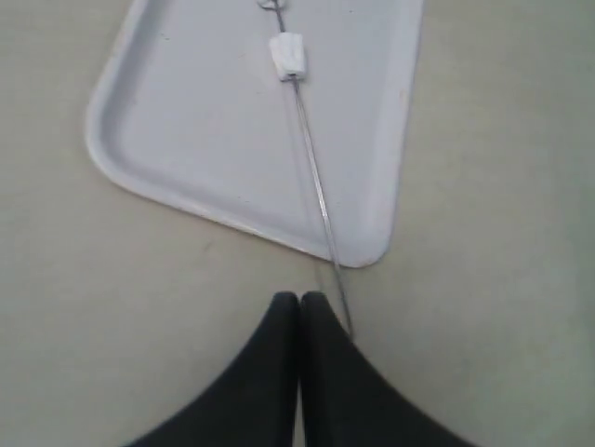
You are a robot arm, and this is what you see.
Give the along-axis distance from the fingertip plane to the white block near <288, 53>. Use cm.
21.0 centimetres
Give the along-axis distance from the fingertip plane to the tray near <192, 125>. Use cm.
15.2 centimetres
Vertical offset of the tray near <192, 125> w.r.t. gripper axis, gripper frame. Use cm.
2.3 centimetres up
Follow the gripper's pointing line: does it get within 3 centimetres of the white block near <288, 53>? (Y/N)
N
